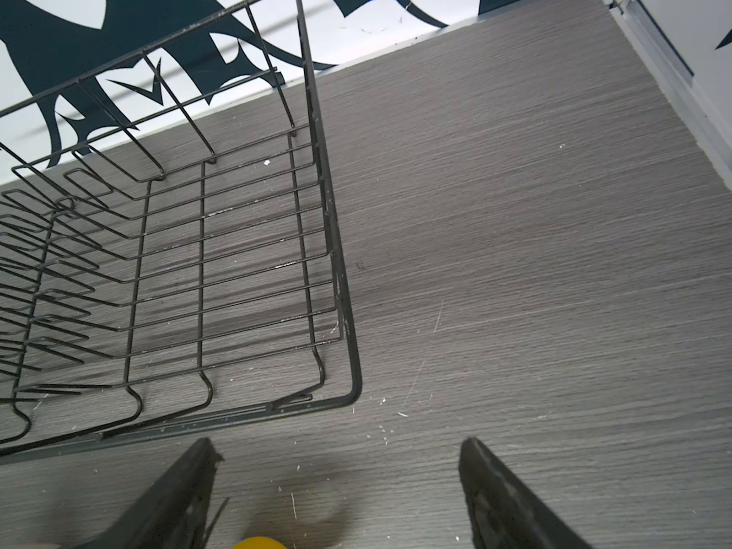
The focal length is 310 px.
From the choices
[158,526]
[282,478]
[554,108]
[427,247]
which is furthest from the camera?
[554,108]

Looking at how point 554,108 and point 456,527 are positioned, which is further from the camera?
point 554,108

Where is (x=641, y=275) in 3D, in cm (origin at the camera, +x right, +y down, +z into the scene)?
(21.2, 0.1, 26.0)

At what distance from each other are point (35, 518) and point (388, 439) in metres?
0.353

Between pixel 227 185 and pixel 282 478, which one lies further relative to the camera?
pixel 227 185

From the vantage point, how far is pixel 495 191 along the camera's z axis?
30.4 cm

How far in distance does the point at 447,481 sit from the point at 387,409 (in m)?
0.062

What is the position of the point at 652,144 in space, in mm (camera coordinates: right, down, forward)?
(249, -106, 296)

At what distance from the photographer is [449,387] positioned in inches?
9.93

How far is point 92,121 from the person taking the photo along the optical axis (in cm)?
43.1

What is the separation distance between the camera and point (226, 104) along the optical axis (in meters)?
0.440

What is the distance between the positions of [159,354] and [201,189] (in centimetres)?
18.8

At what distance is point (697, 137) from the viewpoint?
0.963 ft

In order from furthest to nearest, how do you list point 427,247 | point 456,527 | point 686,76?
point 686,76 > point 427,247 > point 456,527

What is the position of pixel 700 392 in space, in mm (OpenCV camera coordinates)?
(224, 75, 230)

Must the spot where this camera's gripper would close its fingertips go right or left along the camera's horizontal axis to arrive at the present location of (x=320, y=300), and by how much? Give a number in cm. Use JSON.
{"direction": "left", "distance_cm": 3.6}

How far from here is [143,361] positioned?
300mm

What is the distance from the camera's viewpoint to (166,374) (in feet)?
0.883

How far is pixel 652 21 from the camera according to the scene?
0.376 m

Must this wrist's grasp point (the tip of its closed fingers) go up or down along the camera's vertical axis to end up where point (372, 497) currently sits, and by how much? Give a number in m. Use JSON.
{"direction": "down", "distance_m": 0.108}

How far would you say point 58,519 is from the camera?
10.35 inches

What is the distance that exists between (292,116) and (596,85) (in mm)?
324

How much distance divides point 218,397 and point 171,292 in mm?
127

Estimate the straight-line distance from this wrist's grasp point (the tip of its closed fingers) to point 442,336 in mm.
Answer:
188

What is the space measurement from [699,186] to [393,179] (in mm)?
248

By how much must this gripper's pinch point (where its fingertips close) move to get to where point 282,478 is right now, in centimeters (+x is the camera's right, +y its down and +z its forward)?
(-6.0, 10.7, 15.4)

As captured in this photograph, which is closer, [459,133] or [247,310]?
[247,310]
